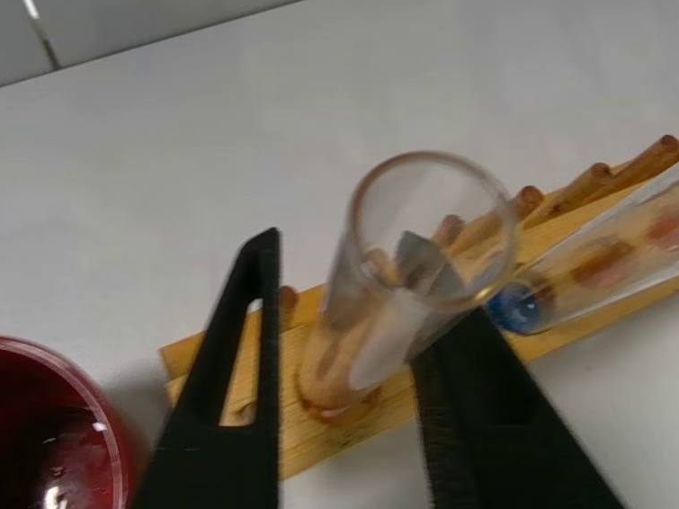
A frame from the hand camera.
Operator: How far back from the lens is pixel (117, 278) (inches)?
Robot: Approx. 9.7 inches
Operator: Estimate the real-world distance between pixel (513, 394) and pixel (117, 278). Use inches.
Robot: Approx. 7.9 inches
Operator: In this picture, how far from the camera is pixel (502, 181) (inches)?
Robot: Approx. 11.6 inches
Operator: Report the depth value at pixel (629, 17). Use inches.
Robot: Approx. 13.8 inches
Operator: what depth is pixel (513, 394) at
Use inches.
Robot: Approx. 3.5 inches
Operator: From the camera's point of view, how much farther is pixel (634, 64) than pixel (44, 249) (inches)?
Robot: Approx. 3.5 inches
